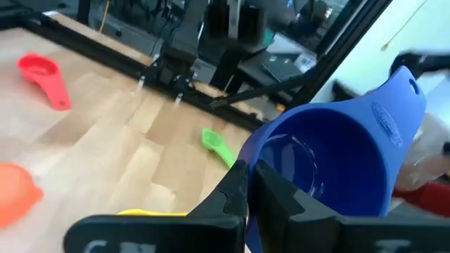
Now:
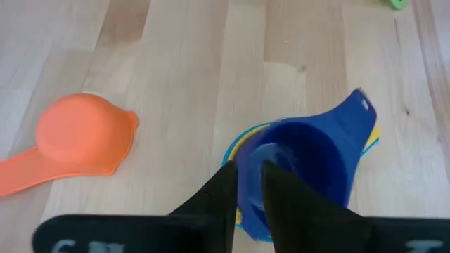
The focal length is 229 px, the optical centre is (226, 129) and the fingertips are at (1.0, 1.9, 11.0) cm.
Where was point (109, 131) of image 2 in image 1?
[21, 193]
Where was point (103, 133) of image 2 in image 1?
[16, 193]
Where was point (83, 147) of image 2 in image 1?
out of view
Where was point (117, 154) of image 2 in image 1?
[12, 216]
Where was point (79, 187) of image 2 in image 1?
out of view
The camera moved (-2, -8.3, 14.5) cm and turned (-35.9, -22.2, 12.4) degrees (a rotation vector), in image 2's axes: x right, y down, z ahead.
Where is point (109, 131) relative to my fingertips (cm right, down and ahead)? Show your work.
Same point in image 1: (21, 193)
Lens distortion: small
Without the rotation = (21, 193) rotated by (35.9, 22.2, -12.4) degrees = (146, 72)
Shift in y = 72 − 131 = -59 px
Pixels from centre = 72 − 129 = -57 px
Depth = (focal length × move down − pixels from centre × move ahead) / shift = (229 × (-8.3) − (-57) × 14.5) / (-59) = (-1900.7 − (-826.5)) / (-59) = -1074.2 / (-59) = 18.2 cm
Right of the camera ≈ -9.5 cm
Down from the camera ≈ 0.1 cm
Offset = (right, down, depth) − fingertips = (-9.5, 0.1, 18.2) − (1.0, 1.9, 11.0) = (-10.5, -1.8, 7.2) cm
Between the fingers? no
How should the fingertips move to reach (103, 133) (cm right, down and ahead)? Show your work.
Same point in image 1: (16, 193)
Lens distortion: small
Without the rotation = (16, 193) rotated by (35.9, 22.2, -12.4) degrees = (143, 73)
Shift in y = 73 − 133 = -60 px
Pixels from centre = 73 − 129 = -56 px
Depth = (focal length × move down − pixels from centre × move ahead) / shift = (229 × (-8.3) − (-56) × 14.5) / (-60) = (-1900.7 − (-812)) / (-60) = -1088.7 / (-60) = 18.1 cm
Right of the camera ≈ -9.9 cm
Down from the camera ≈ 0.3 cm
Offset = (right, down, depth) − fingertips = (-9.9, 0.3, 18.1) − (1.0, 1.9, 11.0) = (-10.9, -1.6, 7.1) cm
Between the fingers? no
